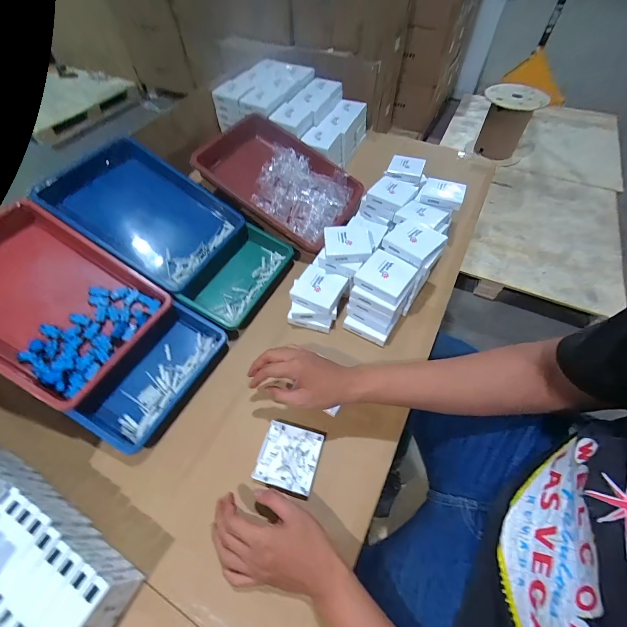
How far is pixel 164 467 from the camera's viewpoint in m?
0.505

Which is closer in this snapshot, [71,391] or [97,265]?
[71,391]

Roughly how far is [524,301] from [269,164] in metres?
1.341

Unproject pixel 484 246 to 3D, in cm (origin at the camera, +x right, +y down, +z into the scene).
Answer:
(85.9, -33.6, 157.8)

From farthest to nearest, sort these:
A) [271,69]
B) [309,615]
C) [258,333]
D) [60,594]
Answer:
[271,69], [258,333], [309,615], [60,594]

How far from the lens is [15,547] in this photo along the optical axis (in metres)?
0.358

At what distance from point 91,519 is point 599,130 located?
2.744 meters

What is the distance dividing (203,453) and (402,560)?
0.349 m

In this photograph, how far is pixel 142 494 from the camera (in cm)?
46.2

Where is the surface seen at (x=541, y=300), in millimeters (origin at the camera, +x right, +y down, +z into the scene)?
(1050, -61, 1444)

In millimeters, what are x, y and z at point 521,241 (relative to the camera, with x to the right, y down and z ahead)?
(1072, -370, 1617)

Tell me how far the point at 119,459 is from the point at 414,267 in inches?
22.48

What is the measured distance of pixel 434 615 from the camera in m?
0.344

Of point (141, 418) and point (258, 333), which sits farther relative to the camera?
point (258, 333)

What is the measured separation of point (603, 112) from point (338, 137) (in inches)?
83.55

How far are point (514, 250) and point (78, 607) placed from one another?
1880mm

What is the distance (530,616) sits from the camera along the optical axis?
0.874 feet

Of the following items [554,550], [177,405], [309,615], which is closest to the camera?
[554,550]

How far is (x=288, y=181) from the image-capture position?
29.35 inches

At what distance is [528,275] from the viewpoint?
4.886 ft

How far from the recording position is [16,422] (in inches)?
20.37

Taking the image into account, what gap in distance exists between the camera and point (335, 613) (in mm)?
339

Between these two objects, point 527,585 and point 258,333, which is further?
point 258,333
